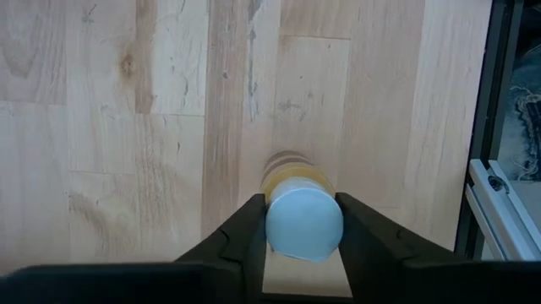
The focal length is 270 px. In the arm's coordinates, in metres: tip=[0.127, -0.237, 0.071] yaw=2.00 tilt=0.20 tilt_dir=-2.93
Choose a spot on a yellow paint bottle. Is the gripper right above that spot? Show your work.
Yellow paint bottle: at (305, 230)
Where the gripper would land: (297, 202)
Offset right in the image ≈ 0.000 m
Offset up in the image ≈ -0.004 m
Image right, in the arm's axes = (cos(yaw), sin(yaw)) = (cos(2.00), sin(2.00)) = (-0.416, 0.909)
Image up, in the arm's axes = (-sin(yaw), cos(yaw)) = (-0.909, -0.416)
Move = offset right × image right + offset up × image up = 0.000 × (-0.416, 0.909) + (-0.004) × (-0.909, -0.416) = (0.004, 0.002) m
Target = tip + move = (0.127, -0.237) + (0.004, 0.002) = (0.131, -0.235) m
Length of the move = √(0.004² + 0.002²) = 0.004 m
Lined up (within 0.02 m)? 0.004 < 0.02, so yes
